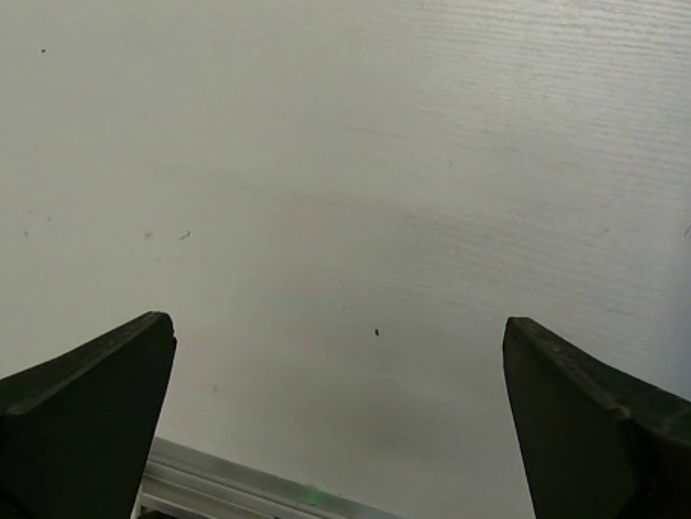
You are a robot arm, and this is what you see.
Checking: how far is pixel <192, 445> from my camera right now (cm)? 38.9 centimeters.
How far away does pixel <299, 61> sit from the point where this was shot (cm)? 32.7 centimeters.
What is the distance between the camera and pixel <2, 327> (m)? 0.417 meters.
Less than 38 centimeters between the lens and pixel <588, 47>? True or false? True.
